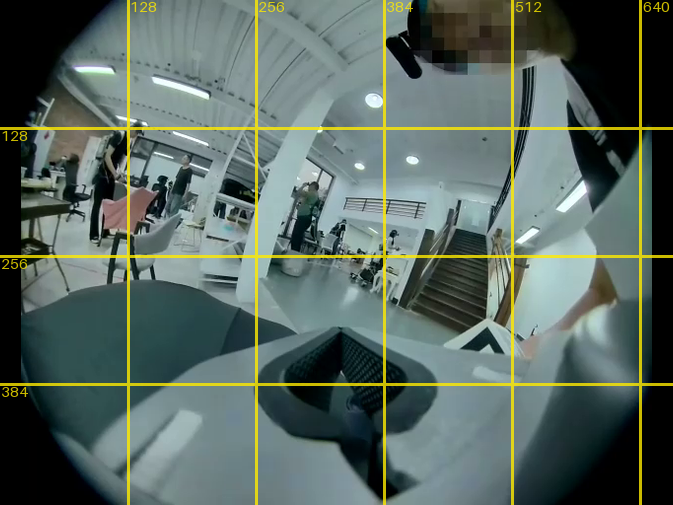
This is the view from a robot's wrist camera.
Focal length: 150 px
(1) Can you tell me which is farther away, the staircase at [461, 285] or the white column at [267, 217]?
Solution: That's the staircase.
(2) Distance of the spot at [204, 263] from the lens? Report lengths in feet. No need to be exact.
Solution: 5 ft, roughly.
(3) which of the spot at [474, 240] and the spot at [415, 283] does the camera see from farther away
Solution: The more distant is the spot at [474, 240].
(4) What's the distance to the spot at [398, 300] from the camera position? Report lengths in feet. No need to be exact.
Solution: The camera is 7 ft from the spot at [398, 300].
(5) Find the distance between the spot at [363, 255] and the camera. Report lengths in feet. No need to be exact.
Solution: About 26 ft from the camera.
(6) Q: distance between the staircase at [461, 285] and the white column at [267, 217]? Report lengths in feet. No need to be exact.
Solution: About 11 ft.
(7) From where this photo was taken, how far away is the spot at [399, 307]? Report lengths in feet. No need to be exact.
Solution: Roughly 7 ft.
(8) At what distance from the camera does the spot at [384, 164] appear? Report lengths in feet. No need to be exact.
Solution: The spot at [384, 164] sits about 21 ft away.
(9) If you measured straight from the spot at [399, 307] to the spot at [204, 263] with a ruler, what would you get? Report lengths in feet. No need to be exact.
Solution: Best guess: 9 ft.
